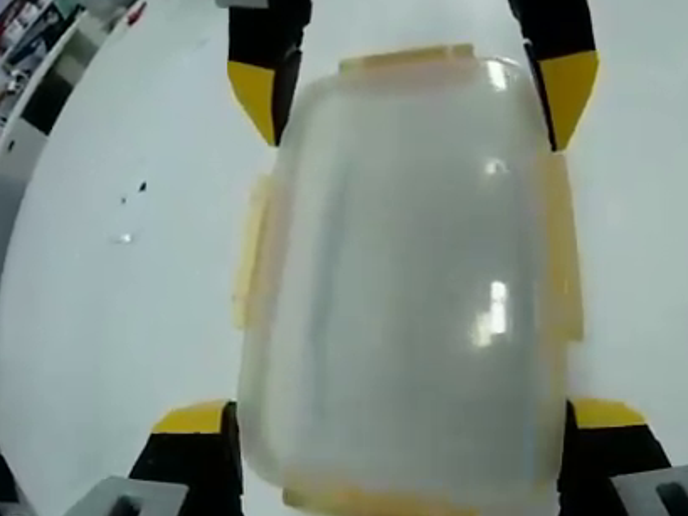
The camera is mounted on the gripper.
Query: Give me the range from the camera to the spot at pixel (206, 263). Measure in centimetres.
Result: 24.1 centimetres
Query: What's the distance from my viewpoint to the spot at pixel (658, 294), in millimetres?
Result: 128 millimetres
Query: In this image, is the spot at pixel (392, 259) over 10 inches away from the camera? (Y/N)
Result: N
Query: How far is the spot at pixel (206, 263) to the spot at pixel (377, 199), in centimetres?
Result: 14.2 centimetres
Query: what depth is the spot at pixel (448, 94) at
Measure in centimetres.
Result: 16.3 centimetres
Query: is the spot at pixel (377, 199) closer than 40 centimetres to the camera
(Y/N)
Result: Y
